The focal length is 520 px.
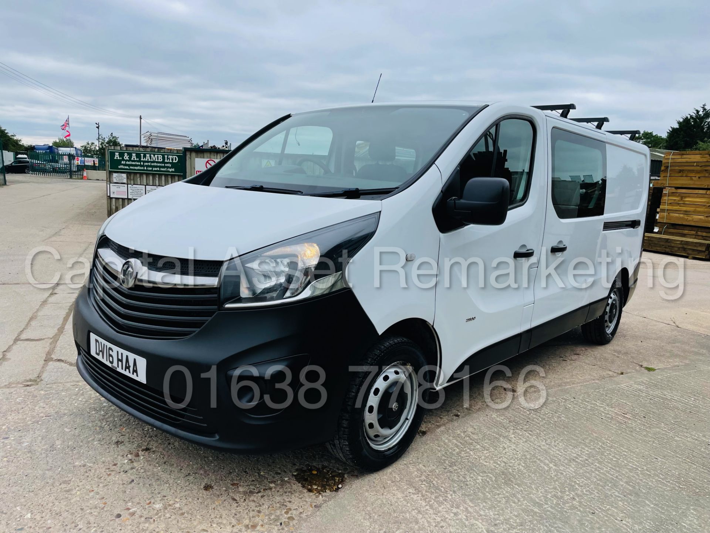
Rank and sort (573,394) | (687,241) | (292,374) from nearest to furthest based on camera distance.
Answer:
(292,374), (573,394), (687,241)

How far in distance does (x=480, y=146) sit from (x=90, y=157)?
6382 centimetres

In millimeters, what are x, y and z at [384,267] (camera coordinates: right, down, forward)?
(128, 2, 2277)

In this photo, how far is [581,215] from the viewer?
3.84 metres

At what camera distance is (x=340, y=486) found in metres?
2.45

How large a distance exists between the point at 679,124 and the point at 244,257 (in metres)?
74.8

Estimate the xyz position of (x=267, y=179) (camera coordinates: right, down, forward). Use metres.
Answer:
(-0.48, -0.48, 2.91)

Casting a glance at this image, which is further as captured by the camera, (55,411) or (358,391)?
(55,411)

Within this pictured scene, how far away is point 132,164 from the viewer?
11297 mm

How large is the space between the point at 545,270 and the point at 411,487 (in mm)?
1739

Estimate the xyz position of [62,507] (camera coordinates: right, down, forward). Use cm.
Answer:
(-123, 101, 221)

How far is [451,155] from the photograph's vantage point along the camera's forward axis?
2.60 meters

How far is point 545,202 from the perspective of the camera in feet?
11.0

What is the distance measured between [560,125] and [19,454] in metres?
3.71

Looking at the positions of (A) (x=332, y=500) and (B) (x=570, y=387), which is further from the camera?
(B) (x=570, y=387)

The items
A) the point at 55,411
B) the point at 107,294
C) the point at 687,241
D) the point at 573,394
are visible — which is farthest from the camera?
the point at 687,241

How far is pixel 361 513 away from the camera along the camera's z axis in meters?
2.27

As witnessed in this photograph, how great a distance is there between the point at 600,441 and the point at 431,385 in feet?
3.74

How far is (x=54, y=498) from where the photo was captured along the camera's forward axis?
2.26 metres

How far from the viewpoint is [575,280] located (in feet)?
12.9

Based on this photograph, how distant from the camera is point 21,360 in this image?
12.1ft

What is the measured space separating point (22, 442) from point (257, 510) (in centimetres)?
135
